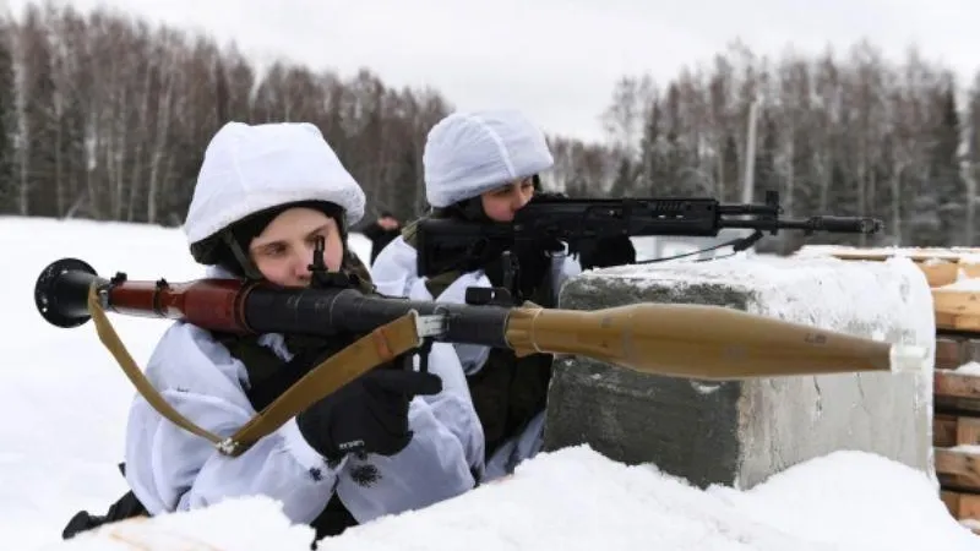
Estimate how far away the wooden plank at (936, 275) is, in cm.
332.8
